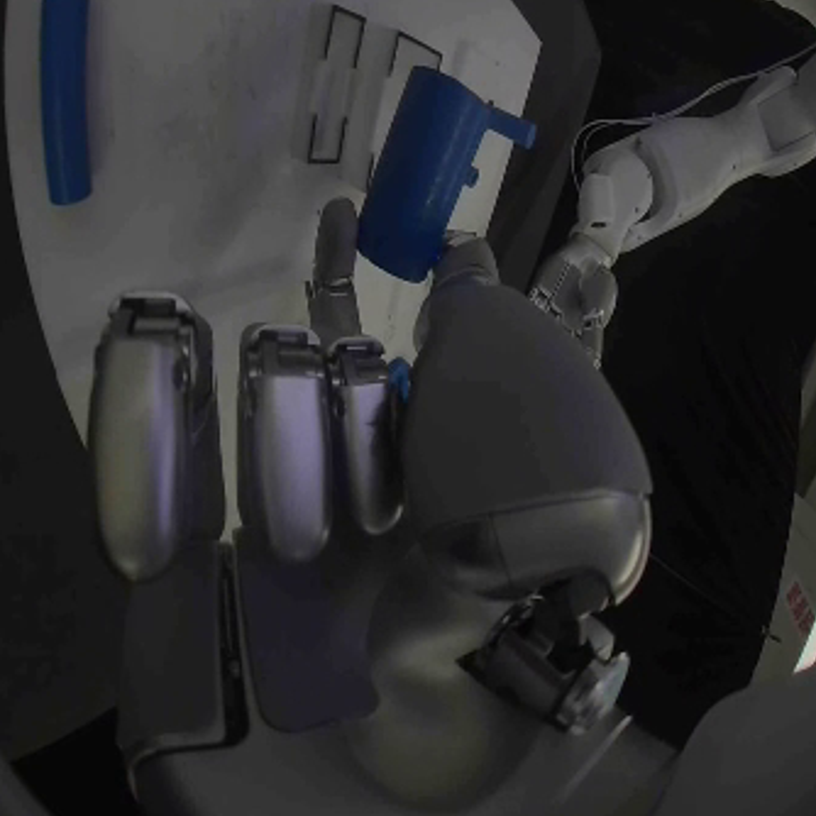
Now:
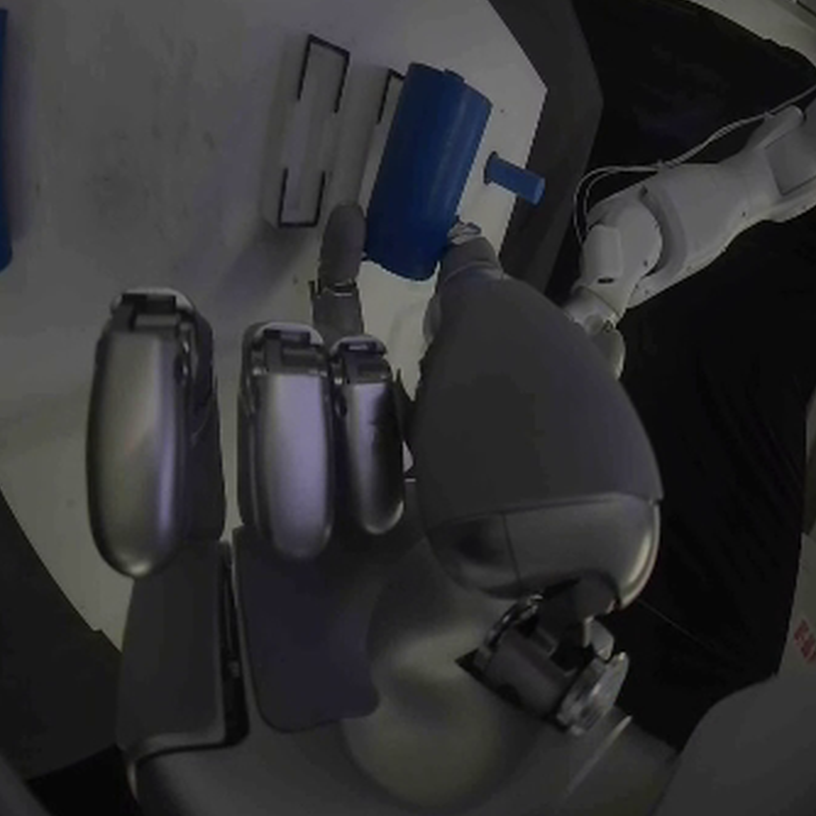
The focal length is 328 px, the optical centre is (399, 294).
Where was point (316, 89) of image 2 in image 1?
[340, 49]
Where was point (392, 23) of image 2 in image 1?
out of view
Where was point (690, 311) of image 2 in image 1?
[687, 265]
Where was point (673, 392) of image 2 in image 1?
[669, 343]
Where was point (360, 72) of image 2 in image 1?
[374, 33]
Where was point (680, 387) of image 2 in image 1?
[676, 339]
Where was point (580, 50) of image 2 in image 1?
[576, 6]
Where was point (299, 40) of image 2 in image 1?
[325, 9]
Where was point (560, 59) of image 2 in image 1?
[556, 15]
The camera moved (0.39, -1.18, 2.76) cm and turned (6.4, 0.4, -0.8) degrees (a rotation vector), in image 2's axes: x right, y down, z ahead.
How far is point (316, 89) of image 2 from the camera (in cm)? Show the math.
Same point in image 1: (340, 49)
Lens distortion: too large to triangulate
Depth ≈ 10.4 cm
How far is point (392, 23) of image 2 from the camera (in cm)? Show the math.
Same point in image 1: out of view, so can't triangulate
Depth ≈ 12.7 cm
